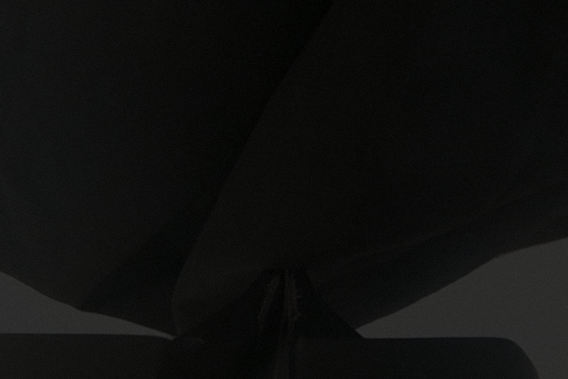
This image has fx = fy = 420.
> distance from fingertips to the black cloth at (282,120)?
5.2 centimetres.
